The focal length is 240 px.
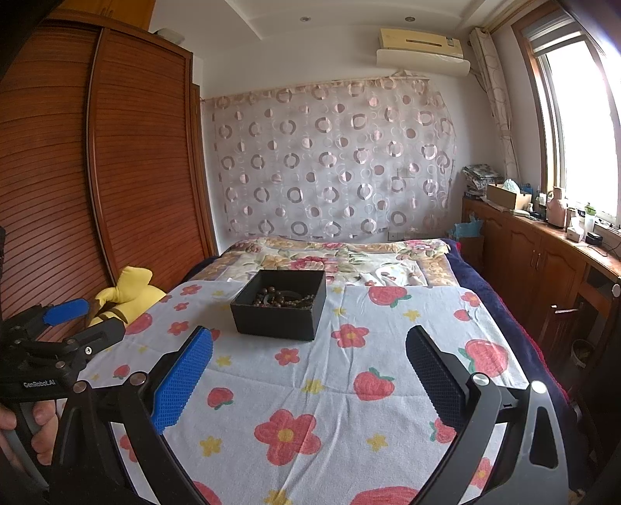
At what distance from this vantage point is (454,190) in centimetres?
186.4

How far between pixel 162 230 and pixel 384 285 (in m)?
1.100

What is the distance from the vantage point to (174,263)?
1.133 meters

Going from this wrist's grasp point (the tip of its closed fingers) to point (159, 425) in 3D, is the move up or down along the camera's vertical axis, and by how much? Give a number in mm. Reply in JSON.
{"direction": "down", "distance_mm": 17}

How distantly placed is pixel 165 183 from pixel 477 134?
2538mm

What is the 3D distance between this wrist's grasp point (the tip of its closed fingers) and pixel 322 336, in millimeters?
233

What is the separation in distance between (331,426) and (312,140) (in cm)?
213.5

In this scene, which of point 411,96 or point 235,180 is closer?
point 411,96

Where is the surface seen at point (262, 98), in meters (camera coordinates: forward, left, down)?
(1.835, 0.444, -1.527)

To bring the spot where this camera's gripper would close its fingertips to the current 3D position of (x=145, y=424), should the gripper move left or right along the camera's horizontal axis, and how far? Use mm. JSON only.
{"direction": "left", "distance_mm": 47}

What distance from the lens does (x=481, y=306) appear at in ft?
1.152

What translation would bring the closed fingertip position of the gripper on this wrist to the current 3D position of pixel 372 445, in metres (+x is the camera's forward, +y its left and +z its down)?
(0.048, -0.060, 0.143)

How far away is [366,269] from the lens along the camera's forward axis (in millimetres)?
1164

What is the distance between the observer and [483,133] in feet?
5.201

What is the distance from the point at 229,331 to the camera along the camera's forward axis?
1.219 feet

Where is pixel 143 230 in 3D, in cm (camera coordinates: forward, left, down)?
(90.2, 76.7, -14.4)

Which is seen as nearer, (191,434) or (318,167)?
(191,434)

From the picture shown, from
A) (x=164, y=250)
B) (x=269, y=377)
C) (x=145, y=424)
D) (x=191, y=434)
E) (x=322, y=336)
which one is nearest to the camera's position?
(x=145, y=424)

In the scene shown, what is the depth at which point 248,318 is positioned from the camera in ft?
1.137

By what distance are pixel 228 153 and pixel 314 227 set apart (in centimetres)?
113.0

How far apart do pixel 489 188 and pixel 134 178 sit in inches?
89.45

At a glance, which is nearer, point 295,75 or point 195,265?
point 195,265

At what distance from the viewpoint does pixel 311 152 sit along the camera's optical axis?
197.8 cm

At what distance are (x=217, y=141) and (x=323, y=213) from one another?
1.292 meters

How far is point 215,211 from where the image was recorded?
2.329m

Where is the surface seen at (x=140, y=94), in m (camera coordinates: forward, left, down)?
(0.709, 0.808, -0.802)

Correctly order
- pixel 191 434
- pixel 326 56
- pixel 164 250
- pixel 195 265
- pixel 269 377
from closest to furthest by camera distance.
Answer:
pixel 191 434, pixel 269 377, pixel 164 250, pixel 195 265, pixel 326 56
